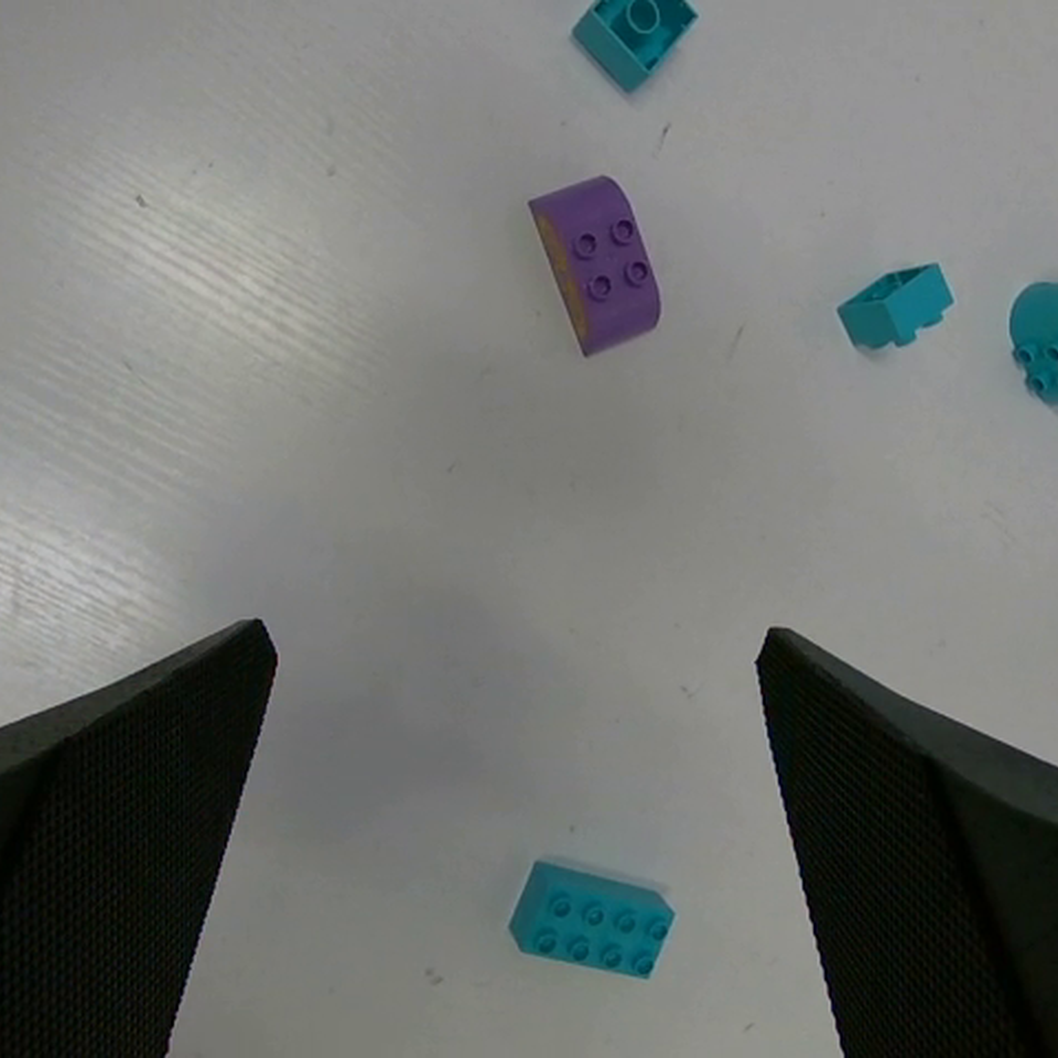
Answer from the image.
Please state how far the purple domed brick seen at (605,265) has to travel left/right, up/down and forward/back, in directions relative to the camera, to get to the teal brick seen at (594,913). 2 millimeters to the left / 256 millimeters down / 36 millimeters forward
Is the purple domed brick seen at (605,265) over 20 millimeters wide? yes
